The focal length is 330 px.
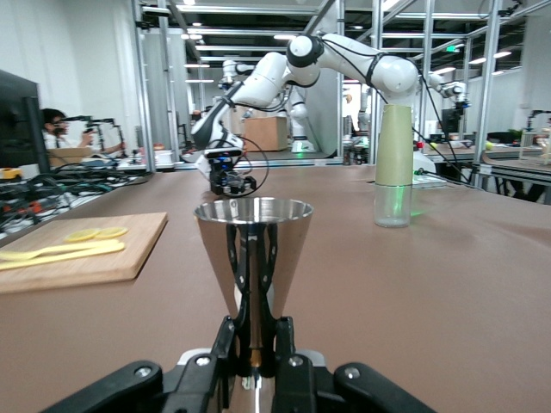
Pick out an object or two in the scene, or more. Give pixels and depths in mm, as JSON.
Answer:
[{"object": "upright cup", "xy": [253, 249], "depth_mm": 113}]

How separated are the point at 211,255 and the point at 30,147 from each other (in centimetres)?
137.8

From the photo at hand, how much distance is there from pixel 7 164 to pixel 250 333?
1275 millimetres

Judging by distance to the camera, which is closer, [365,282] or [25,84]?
[365,282]

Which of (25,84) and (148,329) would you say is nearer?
(148,329)

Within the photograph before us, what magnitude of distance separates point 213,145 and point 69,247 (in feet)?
1.934

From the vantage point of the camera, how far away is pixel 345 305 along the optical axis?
36.8cm

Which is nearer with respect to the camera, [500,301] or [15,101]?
[500,301]

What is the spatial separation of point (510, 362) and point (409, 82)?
0.846 meters

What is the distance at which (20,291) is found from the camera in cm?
42.3

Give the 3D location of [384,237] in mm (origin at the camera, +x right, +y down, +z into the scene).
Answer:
(189, 49, 594)

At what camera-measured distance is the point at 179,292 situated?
0.406m

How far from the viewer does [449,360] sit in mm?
275

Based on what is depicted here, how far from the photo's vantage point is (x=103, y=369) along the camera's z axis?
0.907ft

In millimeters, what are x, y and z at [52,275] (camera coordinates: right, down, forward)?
(-294, 85, 430)

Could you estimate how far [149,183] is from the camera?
53.76 inches

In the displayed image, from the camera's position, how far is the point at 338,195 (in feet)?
3.244

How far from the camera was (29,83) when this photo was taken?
1.247 metres
